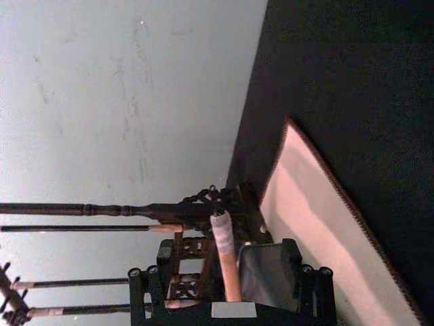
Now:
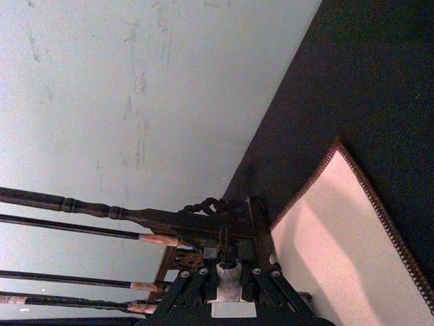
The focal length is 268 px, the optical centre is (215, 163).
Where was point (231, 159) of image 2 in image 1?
[223, 159]
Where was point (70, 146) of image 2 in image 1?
[82, 171]
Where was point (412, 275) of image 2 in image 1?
[341, 198]
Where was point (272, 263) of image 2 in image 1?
[263, 231]
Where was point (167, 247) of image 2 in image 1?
[175, 235]
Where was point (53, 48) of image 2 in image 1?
[58, 90]
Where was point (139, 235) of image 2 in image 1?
[149, 226]
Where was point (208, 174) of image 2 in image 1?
[205, 176]
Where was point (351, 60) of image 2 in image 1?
[289, 55]
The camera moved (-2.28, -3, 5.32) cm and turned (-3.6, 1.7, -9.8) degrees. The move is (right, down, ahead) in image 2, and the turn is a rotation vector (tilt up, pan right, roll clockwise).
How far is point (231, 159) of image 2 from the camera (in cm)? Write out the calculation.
Same point in image 1: (223, 159)
Lens distortion: small
With the camera's turn undone = (223, 159) rotated by (3.6, -1.7, 9.8) degrees = (217, 143)
Disparity in y = 143 − 159 = -16 px
Pixels from centre = 143 − 163 = -20 px
Depth = (focal length × move down − pixels from centre × move ahead) / disparity = (268 × (-3) − (-20) × 5.32) / (-16) = (-804 − (-106.4)) / (-16) = -697.6 / (-16) = 43.6 cm
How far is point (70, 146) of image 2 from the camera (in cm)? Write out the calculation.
Same point in image 1: (82, 171)
Lens distortion: small
With the camera's turn undone = (82, 171) rotated by (3.6, -1.7, 9.8) degrees = (74, 130)
Disparity in y = 130 − 146 = -16 px
Pixels from centre = 130 − 163 = -33 px
Depth = (focal length × move down − pixels from centre × move ahead) / disparity = (268 × (-3) − (-33) × 5.32) / (-16) = (-804 − (-175.56)) / (-16) = -628.44 / (-16) = 39.3 cm
